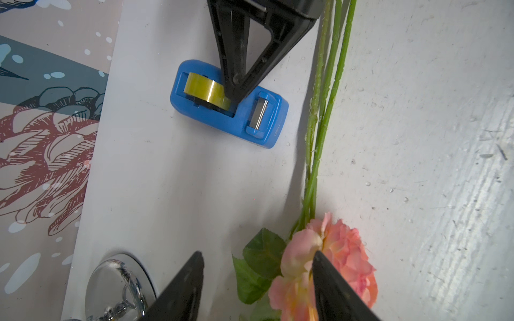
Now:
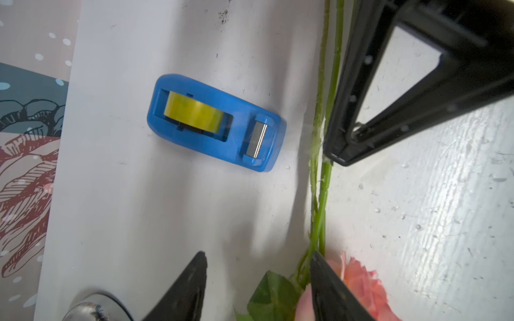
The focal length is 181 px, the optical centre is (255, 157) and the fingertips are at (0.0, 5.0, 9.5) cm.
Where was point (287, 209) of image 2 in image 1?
[286, 182]
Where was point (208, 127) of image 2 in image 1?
[219, 103]
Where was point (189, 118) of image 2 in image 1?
[204, 95]
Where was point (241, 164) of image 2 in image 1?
[246, 138]
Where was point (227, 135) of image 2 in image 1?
[235, 112]
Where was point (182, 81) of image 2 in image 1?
[199, 65]
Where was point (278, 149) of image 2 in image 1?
[280, 127]
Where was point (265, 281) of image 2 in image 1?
[260, 234]
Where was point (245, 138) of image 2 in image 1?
[250, 114]
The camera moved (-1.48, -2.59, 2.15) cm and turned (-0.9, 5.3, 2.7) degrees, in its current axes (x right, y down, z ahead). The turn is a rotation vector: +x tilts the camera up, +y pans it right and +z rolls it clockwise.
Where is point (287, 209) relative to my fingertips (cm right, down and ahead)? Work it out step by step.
Match in image 1: (286, 182)
Lens distortion: small
Corrected for the turn = (286, 182) rotated by (0.9, -5.3, -2.7) degrees = (270, 178)
Disparity in y = 178 - 209 = -31 px
Pixels from centre = 178 - 157 = 21 px
Depth = (focal length · move down - pixels from centre · move ahead) / disparity = (181 · (-2.59) - 21 · 2.15) / (-31) = (-468.79 - 45.15) / (-31) = -513.94 / (-31) = 16.6 cm
Right of the camera ≈ 2.9 cm
Down from the camera ≈ 4.5 cm
Offset = (right, down, depth) - fingertips = (2.9, 4.5, 16.6) - (0.0, 5.0, 9.5) = (2.9, -0.5, 7.1) cm
Is that point where the fingertips would close? no
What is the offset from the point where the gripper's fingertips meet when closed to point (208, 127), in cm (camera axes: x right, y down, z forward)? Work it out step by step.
Match in image 1: (219, 103)
Lens distortion: small, but non-square pixels can throw off triangulation
Estimated depth ≈ 14.2 cm
Right of the camera ≈ -3.7 cm
Down from the camera ≈ -2.2 cm
Offset = (right, down, depth) - fingertips = (-3.7, -2.2, 14.2) - (0.0, 5.0, 9.5) = (-3.7, -7.2, 4.7) cm
Is that point where the fingertips would close? no
